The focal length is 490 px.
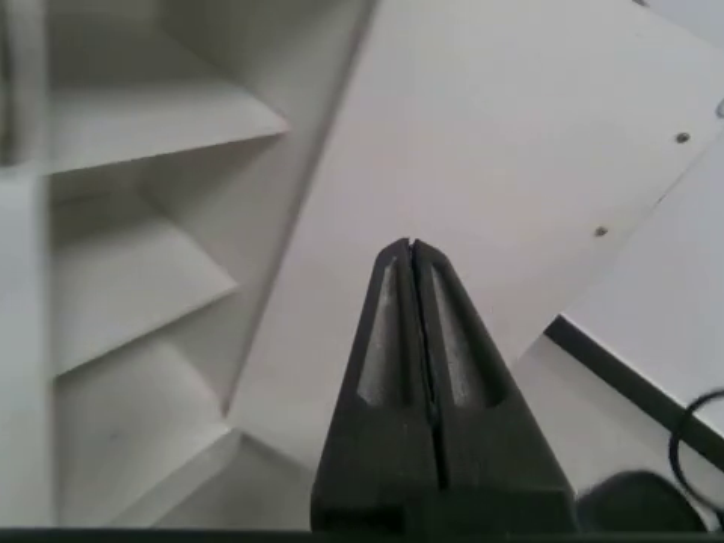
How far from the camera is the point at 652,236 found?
85.1cm

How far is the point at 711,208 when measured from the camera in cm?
78.9

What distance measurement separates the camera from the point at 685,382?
2.968 ft

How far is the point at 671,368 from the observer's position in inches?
35.82

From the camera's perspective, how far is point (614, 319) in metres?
0.94

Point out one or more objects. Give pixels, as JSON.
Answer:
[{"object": "open shelves", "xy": [131, 272]}]

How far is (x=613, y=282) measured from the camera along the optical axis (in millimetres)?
917
